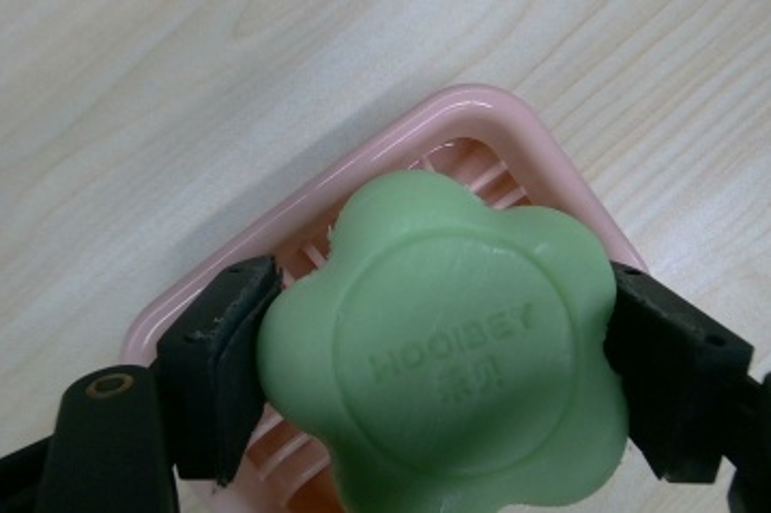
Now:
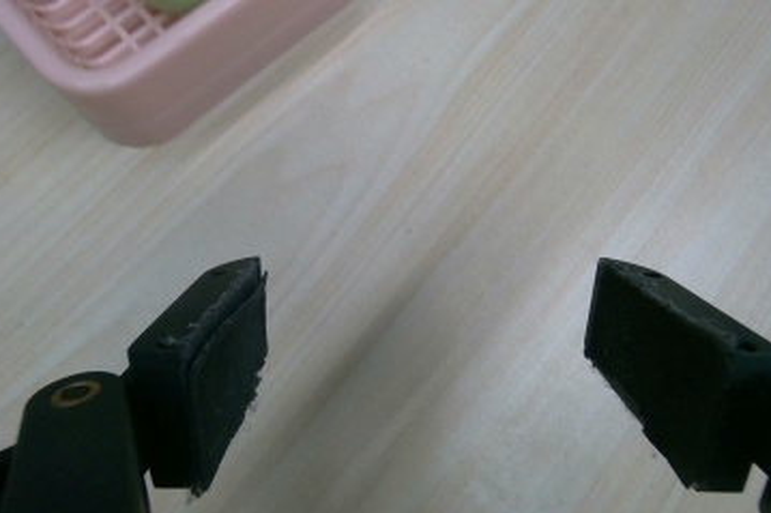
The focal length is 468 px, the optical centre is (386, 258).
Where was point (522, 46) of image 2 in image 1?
hidden
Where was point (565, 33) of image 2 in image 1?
out of view
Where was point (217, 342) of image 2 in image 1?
on the gripper
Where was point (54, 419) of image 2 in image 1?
on the gripper
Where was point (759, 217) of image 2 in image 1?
out of view
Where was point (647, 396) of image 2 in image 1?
on the gripper
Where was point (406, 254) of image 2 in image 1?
out of view
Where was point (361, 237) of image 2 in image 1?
out of view
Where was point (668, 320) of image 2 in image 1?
on the gripper
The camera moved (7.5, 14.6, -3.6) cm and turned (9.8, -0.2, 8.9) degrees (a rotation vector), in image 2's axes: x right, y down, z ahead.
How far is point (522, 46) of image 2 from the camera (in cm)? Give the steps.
Same point in image 1: hidden, so can't triangulate
Depth by eye ≈ 17.7 cm
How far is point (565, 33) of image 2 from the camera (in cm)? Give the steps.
Same point in image 1: out of view, so can't triangulate
Depth by eye ≈ 17.9 cm
